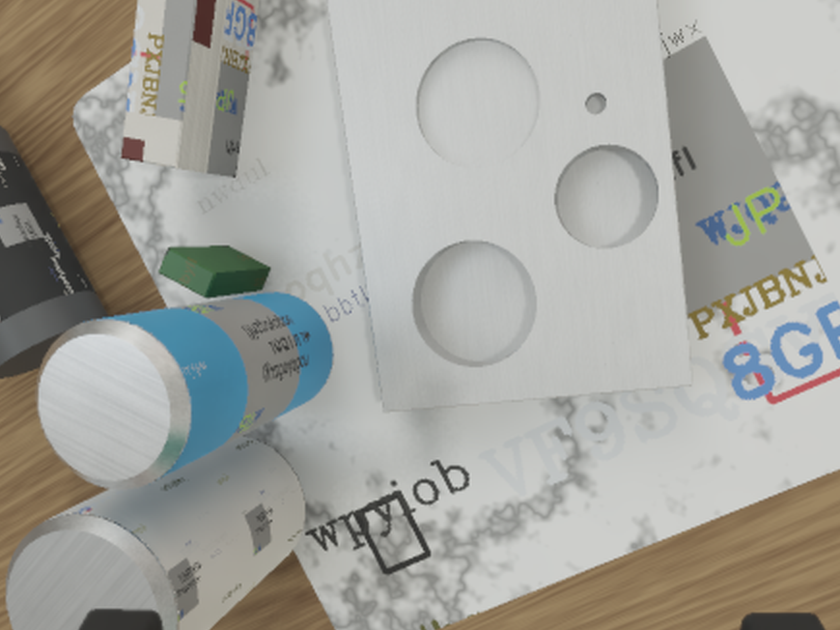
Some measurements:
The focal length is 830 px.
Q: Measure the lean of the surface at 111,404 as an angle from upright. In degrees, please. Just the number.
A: 90
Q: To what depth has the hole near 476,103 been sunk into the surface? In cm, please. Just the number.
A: 0.4
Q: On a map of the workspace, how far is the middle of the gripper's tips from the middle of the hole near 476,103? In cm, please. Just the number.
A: 11.1
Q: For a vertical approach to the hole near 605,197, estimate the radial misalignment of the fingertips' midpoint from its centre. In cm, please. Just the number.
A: 7.1
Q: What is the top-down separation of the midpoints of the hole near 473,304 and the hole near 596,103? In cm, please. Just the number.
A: 8.8
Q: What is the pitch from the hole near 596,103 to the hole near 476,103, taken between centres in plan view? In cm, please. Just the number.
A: 4.5
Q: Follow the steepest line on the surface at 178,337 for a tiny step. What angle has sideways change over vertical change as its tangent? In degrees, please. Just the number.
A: 0
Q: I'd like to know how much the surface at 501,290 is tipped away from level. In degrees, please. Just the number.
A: 0
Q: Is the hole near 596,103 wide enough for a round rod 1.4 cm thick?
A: no
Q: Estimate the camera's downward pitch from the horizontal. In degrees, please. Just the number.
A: 75
